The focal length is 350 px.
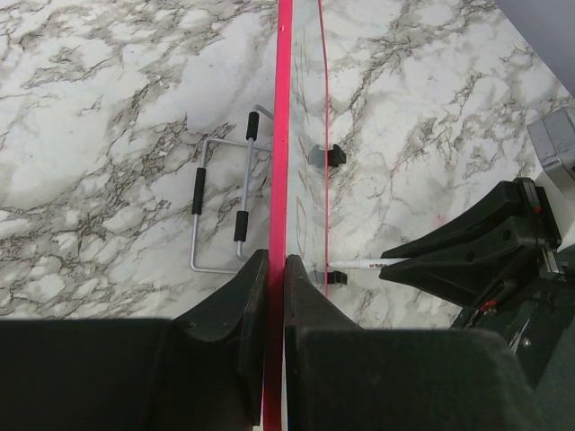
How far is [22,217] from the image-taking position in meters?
0.335

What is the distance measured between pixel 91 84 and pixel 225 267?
0.813 ft

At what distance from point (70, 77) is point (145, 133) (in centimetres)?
9.6

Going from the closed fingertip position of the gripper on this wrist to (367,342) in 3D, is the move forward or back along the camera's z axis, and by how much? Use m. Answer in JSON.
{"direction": "back", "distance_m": 0.115}

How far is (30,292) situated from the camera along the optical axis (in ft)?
1.063

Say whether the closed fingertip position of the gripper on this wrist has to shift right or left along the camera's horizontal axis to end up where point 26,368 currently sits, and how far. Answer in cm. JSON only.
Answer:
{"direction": "left", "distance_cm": 1.8}

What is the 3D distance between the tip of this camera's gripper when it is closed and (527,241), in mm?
174

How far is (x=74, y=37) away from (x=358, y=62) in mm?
360

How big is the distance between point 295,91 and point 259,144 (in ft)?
0.883

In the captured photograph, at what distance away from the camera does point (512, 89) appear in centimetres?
59.9

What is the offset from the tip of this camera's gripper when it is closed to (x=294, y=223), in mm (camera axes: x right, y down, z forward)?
(8, -17, 8)

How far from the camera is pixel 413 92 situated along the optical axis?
0.525 meters

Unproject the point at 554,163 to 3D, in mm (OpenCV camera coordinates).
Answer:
(150, -32, 197)

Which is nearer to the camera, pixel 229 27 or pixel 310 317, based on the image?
pixel 310 317

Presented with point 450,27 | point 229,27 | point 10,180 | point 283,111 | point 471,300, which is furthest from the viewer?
point 450,27

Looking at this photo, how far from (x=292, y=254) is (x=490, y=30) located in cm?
68.2

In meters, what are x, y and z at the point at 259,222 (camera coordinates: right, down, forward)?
(-0.036, 0.003, 0.407)

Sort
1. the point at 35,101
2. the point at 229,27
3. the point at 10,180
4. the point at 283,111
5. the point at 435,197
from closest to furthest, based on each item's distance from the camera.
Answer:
the point at 283,111 → the point at 10,180 → the point at 35,101 → the point at 229,27 → the point at 435,197

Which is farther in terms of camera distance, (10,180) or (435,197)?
(435,197)

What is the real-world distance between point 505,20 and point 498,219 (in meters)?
0.579

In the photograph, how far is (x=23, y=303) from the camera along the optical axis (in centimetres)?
32.1

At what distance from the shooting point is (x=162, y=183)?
382mm

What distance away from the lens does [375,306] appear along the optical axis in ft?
1.411

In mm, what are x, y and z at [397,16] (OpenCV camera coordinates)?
(169, -320, 549)

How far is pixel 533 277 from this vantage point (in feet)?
0.787

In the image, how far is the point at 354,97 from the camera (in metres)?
0.488

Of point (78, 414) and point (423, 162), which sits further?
point (423, 162)
